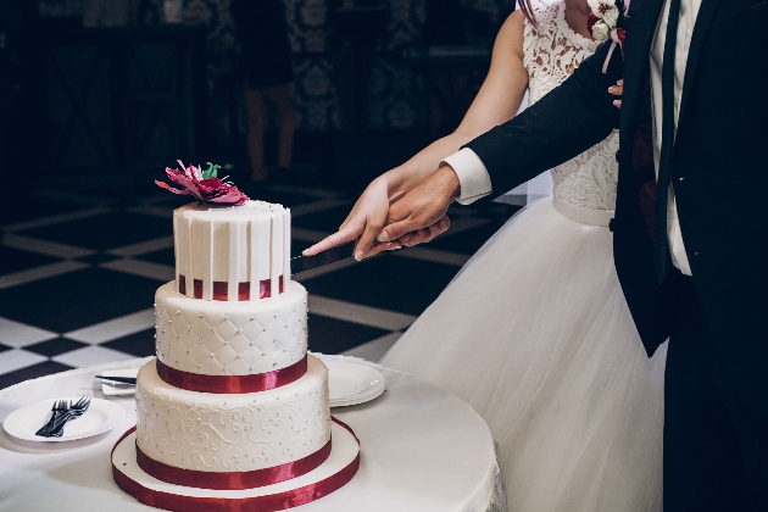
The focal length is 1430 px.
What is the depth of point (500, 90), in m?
3.110
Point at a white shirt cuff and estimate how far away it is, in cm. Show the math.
Position in the image: (469, 176)
Opposite edges: (460, 150), (478, 198)
Size in pixels = sqrt((478 - 460)^2 + (198 - 150)^2) = 51 px
Physical size ≈ 9.1 cm
Distance from the camera = focal length * physical size / size in pixels = 1430 * 9.1 / 51 = 255.2 cm
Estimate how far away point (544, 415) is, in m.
2.762
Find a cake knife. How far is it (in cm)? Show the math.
Position in the image: (321, 259)
Opposite edges: (290, 268), (354, 248)
Size in pixels = sqrt((354 - 290)^2 + (268 - 248)^2) = 67 px
Physical size ≈ 11.0 cm
Distance from the camera = focal length * physical size / size in pixels = 1430 * 11.0 / 67 = 234.8 cm
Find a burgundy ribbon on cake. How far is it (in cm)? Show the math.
Position in the image: (232, 476)
Opposite edges: (146, 473), (324, 461)
Size in pixels = sqrt((324 - 146)^2 + (473 - 461)^2) = 178 px
Physical size ≈ 26.0 cm
Distance from the camera = focal length * physical size / size in pixels = 1430 * 26.0 / 178 = 208.9 cm
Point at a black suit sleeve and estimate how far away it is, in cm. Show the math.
Position in the image: (554, 124)
Opposite edges: (490, 174), (623, 70)
Size in pixels = sqrt((623 - 490)^2 + (174 - 70)^2) = 169 px
Physical size ≈ 30.3 cm
Distance from the camera = focal length * physical size / size in pixels = 1430 * 30.3 / 169 = 256.4 cm
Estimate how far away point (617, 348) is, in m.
2.771
